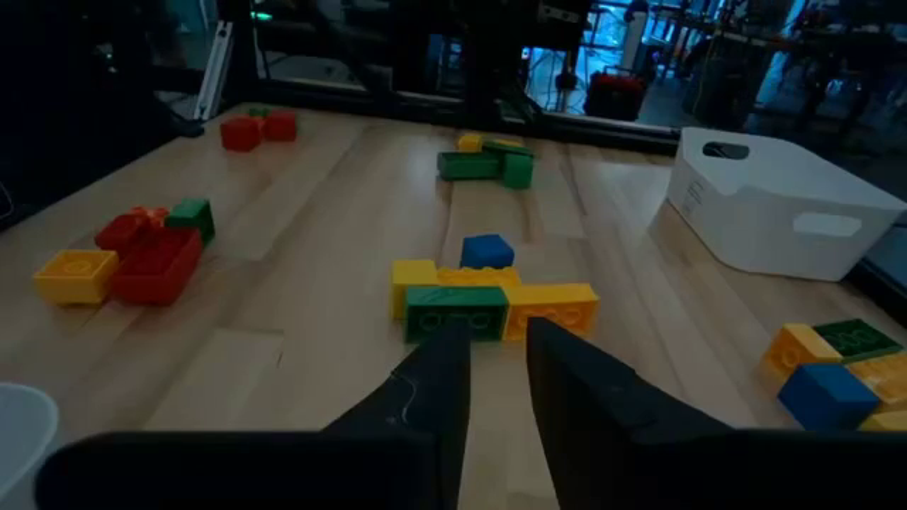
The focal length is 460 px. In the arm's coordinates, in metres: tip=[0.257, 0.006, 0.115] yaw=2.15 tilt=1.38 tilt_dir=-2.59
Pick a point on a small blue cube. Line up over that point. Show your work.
Small blue cube: pixel (486, 248)
Where the gripper would land: below the image
Offset right in the image: about 0.022 m
Offset up in the image: about 0.218 m
Image right, in the arm's axes = (cos(yaw), sin(yaw)) = (cos(2.15), sin(2.15)) = (-0.547, 0.837)
Image up, in the arm's axes = (-sin(yaw), cos(yaw)) = (-0.837, -0.547)
Move = offset right * image right + offset up * image up = 0.022 * (-0.547, 0.837) + 0.218 * (-0.837, -0.547) = (-0.194, -0.101) m
New position = tip + move = (0.257, 0.006) + (-0.194, -0.101) = (0.063, -0.095) m
Length of the move = sqrt((-0.194)^2 + (-0.101)^2) = 0.219 m
Already lined up (within 0.02 m)? 0.219 >= 0.02, so no
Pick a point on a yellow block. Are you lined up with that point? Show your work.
Yellow block: pixel (564, 303)
Where the gripper would land: below the image
Offset right in the image: about 0.070 m
Offset up in the image: about 0.158 m
Image right, in the arm's axes = (cos(yaw), sin(yaw)) = (cos(2.15), sin(2.15)) = (-0.547, 0.837)
Image up, in the arm's axes = (-sin(yaw), cos(yaw)) = (-0.837, -0.547)
Move = offset right * image right + offset up * image up = 0.070 * (-0.547, 0.837) + 0.158 * (-0.837, -0.547) = (-0.171, -0.028) m
New position = tip + move = (0.257, 0.006) + (-0.171, -0.028) = (0.086, -0.022) m
Length of the move = sqrt((-0.171)^2 + (-0.028)^2) = 0.173 m
Lined up (within 0.02 m)? 0.173 >= 0.02, so no
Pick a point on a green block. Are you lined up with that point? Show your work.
Green block: pixel (440, 305)
Where the gripper would land: below the image
Offset right in the image: about -0.012 m
Offset up in the image: about 0.141 m
Image right, in the arm's axes = (cos(yaw), sin(yaw)) = (cos(2.15), sin(2.15)) = (-0.547, 0.837)
Image up, in the arm's axes = (-sin(yaw), cos(yaw)) = (-0.837, -0.547)
Move = offset right * image right + offset up * image up = -0.012 * (-0.547, 0.837) + 0.141 * (-0.837, -0.547) = (-0.111, -0.087) m
New position = tip + move = (0.257, 0.006) + (-0.111, -0.087) = (0.146, -0.081) m
Length of the move = sqrt((-0.111)^2 + (-0.087)^2) = 0.141 m
Lined up (within 0.02 m)? 0.141 >= 0.02, so no
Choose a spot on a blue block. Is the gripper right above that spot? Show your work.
Blue block: pixel (829, 401)
Where the gripper would land: below the image
Offset right in the image: about 0.212 m
Offset up in the image: about 0.093 m
Image right, in the arm's axes = (cos(yaw), sin(yaw)) = (cos(2.15), sin(2.15)) = (-0.547, 0.837)
Image up, in the arm's axes = (-sin(yaw), cos(yaw)) = (-0.837, -0.547)
Move = offset right * image right + offset up * image up = 0.212 * (-0.547, 0.837) + 0.093 * (-0.837, -0.547) = (-0.194, 0.127) m
New position = tip + move = (0.257, 0.006) + (-0.194, 0.127) = (0.063, 0.133) m
Length of the move = sqrt((-0.194)^2 + 0.127^2) = 0.232 m
Lined up (within 0.02 m)? 0.232 >= 0.02, so no
